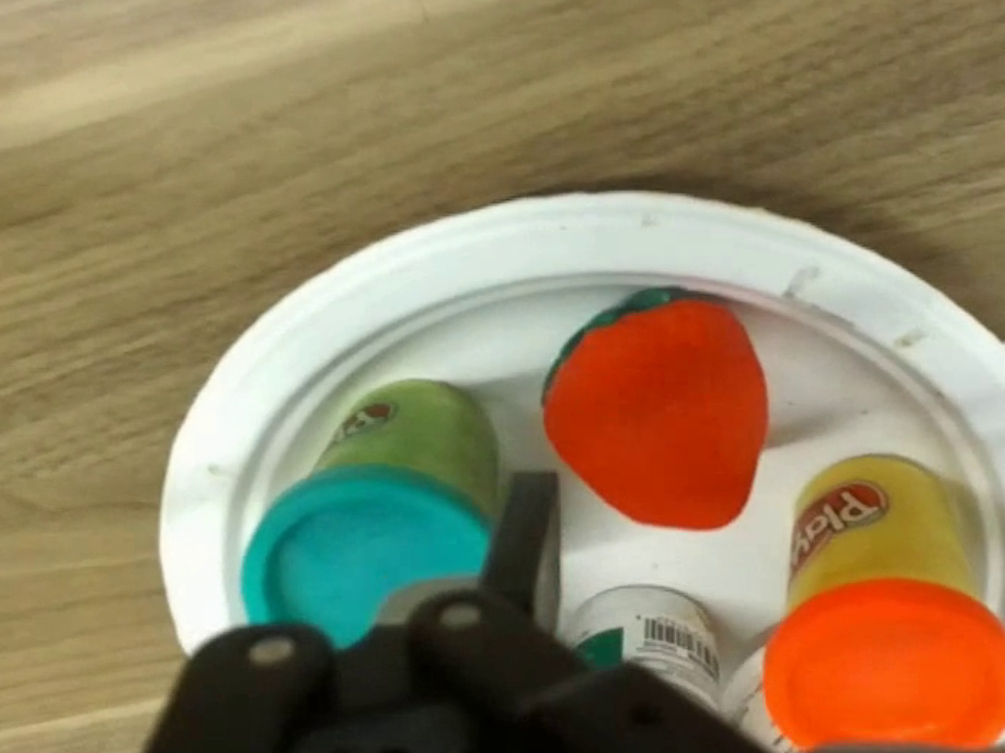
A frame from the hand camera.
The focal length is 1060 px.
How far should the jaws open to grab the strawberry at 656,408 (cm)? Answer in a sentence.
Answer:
For the strawberry at 656,408, the width is 4.5 centimetres.
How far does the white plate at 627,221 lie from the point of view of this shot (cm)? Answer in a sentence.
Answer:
The estimated depth of the white plate at 627,221 from the camera is 20.0 centimetres.
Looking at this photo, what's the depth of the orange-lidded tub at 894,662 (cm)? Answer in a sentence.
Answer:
From the viewpoint of this photo, the orange-lidded tub at 894,662 is 21.3 centimetres away.
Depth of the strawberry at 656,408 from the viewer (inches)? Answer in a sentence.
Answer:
The distance from the camera to the strawberry at 656,408 is 7.8 inches.
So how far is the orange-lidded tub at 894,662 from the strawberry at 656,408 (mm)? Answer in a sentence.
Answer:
Taking depth into account, the orange-lidded tub at 894,662 and the strawberry at 656,408 are 72 millimetres apart.
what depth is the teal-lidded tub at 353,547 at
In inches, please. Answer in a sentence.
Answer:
The teal-lidded tub at 353,547 sits 7.8 inches from the camera.
